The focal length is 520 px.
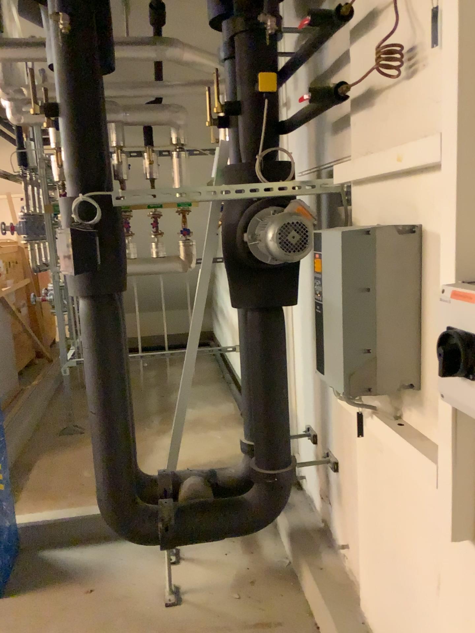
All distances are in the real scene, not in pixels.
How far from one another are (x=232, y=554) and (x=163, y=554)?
329 mm

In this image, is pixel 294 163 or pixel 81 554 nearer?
pixel 294 163

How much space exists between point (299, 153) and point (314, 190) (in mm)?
163

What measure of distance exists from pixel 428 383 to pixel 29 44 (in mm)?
2737

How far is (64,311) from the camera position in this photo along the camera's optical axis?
152 inches

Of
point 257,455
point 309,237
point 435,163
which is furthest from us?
point 257,455

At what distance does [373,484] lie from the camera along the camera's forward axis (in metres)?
1.67

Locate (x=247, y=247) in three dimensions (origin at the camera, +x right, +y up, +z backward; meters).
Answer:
(0.04, 0.22, -1.84)

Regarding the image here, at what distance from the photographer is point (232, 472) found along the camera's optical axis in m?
2.44

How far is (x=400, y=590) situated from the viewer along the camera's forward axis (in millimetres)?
1526

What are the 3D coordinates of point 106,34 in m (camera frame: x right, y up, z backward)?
(-0.45, 0.95, -1.82)

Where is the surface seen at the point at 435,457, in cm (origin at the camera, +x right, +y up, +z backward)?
(45, -33, -119)

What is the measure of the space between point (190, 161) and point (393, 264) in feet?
8.37

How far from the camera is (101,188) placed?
1.79 metres

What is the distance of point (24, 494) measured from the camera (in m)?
3.02

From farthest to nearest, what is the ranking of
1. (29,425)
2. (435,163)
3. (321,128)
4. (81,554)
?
(29,425), (81,554), (321,128), (435,163)

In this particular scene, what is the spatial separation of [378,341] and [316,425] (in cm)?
118

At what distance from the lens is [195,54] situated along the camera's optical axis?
3.03m

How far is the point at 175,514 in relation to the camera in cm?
210

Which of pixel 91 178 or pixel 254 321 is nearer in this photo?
pixel 91 178

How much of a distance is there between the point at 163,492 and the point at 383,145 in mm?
1640

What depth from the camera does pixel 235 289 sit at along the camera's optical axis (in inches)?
80.2
